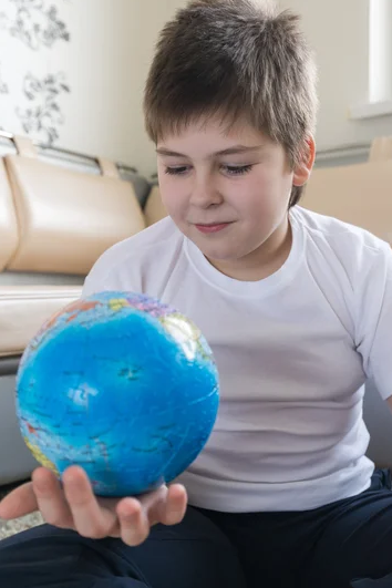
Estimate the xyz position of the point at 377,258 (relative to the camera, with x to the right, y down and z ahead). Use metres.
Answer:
(0.26, -0.05, 0.94)

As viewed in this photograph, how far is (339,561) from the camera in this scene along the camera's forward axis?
34.7 inches

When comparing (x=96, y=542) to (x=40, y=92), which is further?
(x=40, y=92)

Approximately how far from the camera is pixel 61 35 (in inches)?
108

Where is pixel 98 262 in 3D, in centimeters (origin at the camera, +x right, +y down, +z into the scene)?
(-16, -5, 106)

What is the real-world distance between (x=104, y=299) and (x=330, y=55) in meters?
2.25

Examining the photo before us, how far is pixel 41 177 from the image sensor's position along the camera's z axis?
2.34 meters

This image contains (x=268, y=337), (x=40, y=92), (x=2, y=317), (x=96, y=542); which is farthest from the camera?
(x=40, y=92)

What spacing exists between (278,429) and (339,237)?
301 millimetres

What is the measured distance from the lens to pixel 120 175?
9.48 ft

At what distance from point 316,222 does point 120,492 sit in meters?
0.57

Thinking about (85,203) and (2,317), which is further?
(85,203)

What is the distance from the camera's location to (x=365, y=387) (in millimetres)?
1524

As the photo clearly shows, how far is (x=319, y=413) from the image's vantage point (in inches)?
37.9

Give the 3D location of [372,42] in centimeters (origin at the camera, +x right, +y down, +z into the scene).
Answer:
(68, -96, 256)

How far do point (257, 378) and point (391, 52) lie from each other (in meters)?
2.16

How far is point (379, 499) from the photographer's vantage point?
0.93 metres

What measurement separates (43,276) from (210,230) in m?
1.63

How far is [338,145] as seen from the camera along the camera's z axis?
252cm

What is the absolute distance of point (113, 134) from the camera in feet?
9.93

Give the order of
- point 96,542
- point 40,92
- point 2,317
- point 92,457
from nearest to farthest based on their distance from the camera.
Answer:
point 92,457
point 96,542
point 2,317
point 40,92

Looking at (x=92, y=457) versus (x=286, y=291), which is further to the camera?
(x=286, y=291)

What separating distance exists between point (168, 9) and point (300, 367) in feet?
9.01
